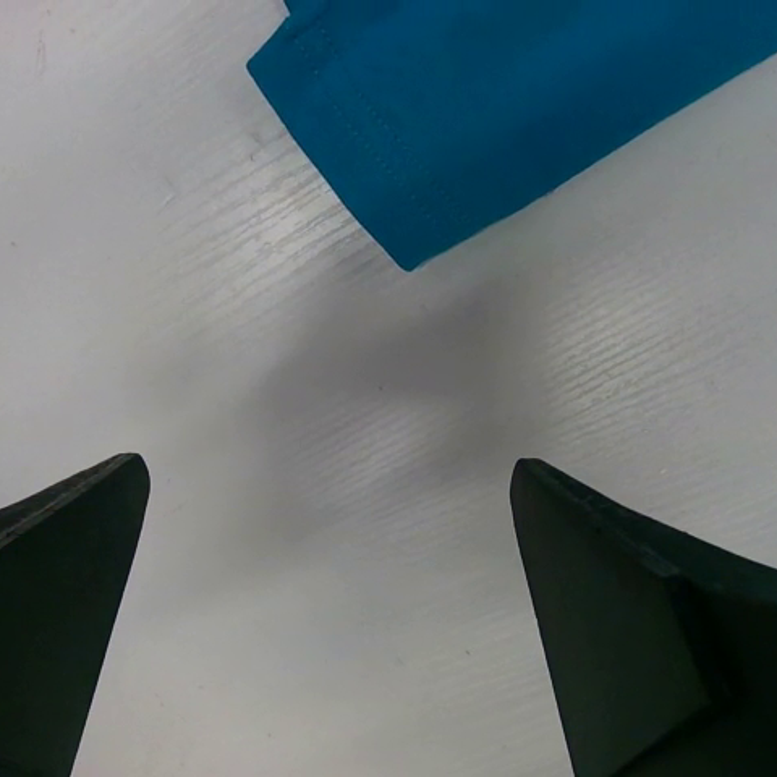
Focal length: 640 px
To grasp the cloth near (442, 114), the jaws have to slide right.
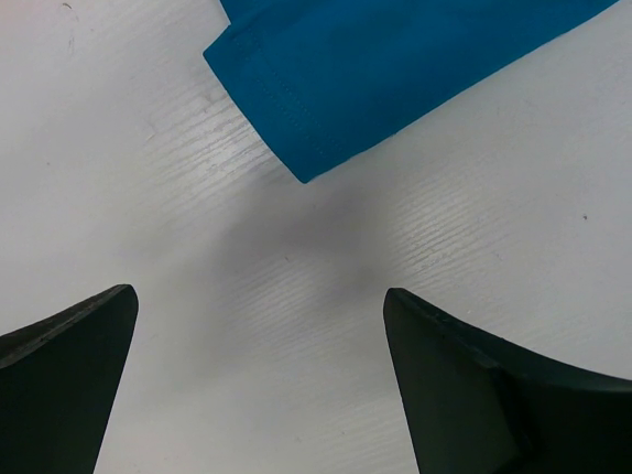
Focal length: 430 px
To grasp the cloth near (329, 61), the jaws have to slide right.
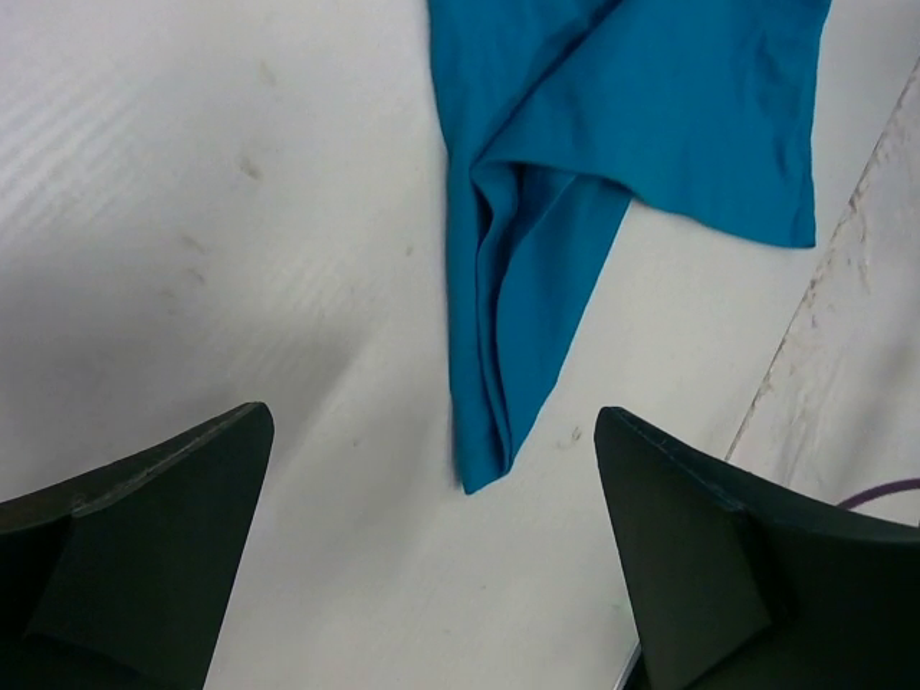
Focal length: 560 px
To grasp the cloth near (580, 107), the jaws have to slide right.
